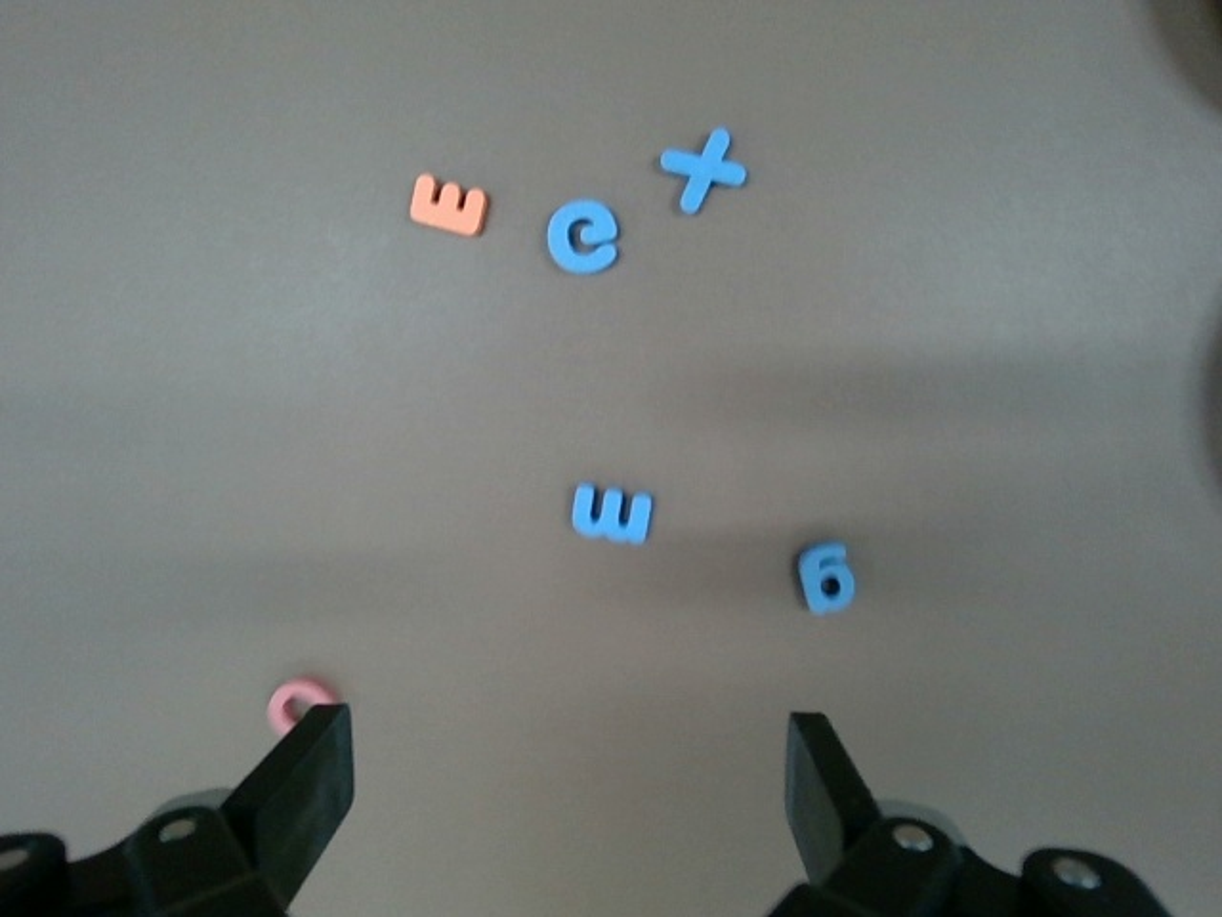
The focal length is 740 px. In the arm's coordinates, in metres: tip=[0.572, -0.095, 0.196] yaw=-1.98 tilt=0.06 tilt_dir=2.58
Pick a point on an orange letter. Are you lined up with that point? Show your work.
Orange letter: at (451, 211)
Going straight down, the gripper lands at: (599, 537)
Offset right in the image ≈ -0.064 m
Offset up in the image ≈ 0.152 m
Image right, in the arm's axes = (cos(yaw), sin(yaw)) = (cos(-1.98), sin(-1.98)) = (-0.398, -0.917)
Image up, in the arm's axes = (-sin(yaw), cos(yaw)) = (0.917, -0.398)
Move = offset right · image right + offset up · image up = -0.064 · (-0.398, -0.917) + 0.152 · (0.917, -0.398) = (0.165, -0.002) m
Target = tip + move = (0.572, -0.095) + (0.165, -0.002) = (0.737, -0.097) m
Length of the move = √(0.165² + (-0.002)²) = 0.165 m
Lined up (within 0.02 m)? 0.165 ≥ 0.02, so no
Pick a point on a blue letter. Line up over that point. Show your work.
Blue letter: at (596, 256)
Going straight down, the gripper lands at: (599, 537)
Offset right in the image ≈ 0.002 m
Offset up in the image ≈ 0.131 m
Image right, in the arm's axes = (cos(yaw), sin(yaw)) = (cos(-1.98), sin(-1.98)) = (-0.398, -0.917)
Image up, in the arm's axes = (-sin(yaw), cos(yaw)) = (0.917, -0.398)
Move = offset right · image right + offset up · image up = 0.002 · (-0.398, -0.917) + 0.131 · (0.917, -0.398) = (0.119, -0.054) m
Target = tip + move = (0.572, -0.095) + (0.119, -0.054) = (0.691, -0.149) m
Length of the move = √(0.119² + (-0.054)²) = 0.131 m
Lined up before moving (within 0.02 m)? 0.131 ≥ 0.02, so no
